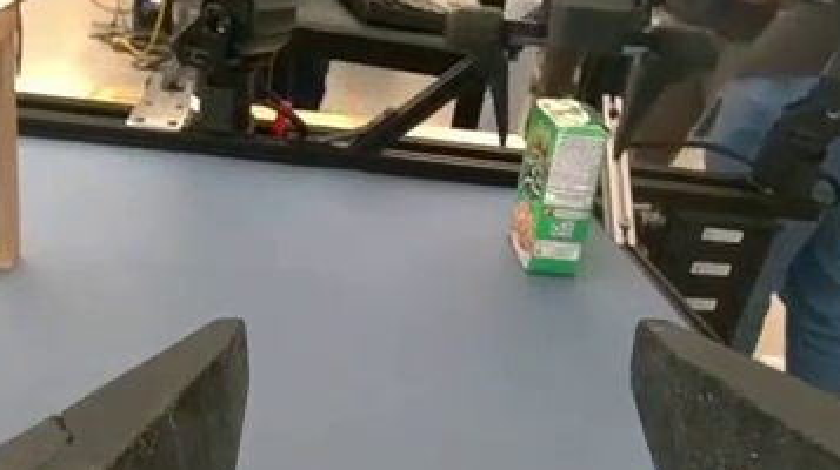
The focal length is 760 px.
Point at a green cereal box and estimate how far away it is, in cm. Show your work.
Pixel: (563, 132)
Opposite edges: (547, 272), (571, 100)
Apparent span = sqrt((571 - 547)**2 + (272 - 100)**2) = 174 px
Physical span ~ 13.2 cm
Depth = focal length * physical span / apparent span = 760 * 13.2 / 174 = 57.7 cm
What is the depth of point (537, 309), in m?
0.543
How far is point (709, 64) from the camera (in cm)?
52.4
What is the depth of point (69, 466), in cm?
6.4
